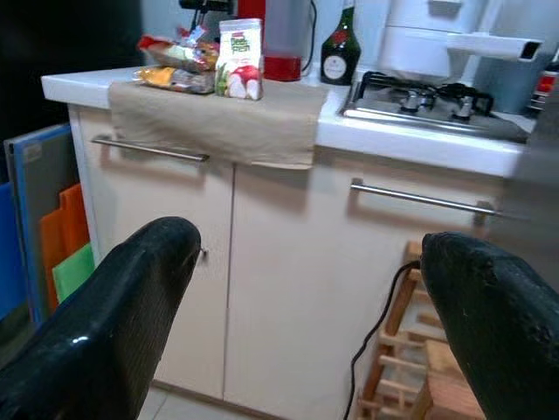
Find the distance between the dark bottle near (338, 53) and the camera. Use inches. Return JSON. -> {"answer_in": 34.6}
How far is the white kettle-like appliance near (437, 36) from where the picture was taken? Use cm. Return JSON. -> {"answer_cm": 72.2}
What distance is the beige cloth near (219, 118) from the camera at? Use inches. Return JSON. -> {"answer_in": 20.7}
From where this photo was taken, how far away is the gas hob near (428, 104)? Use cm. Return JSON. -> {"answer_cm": 60.1}
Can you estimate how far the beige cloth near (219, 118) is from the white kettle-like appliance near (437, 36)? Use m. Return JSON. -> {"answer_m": 0.507}
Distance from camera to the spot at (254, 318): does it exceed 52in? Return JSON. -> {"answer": false}
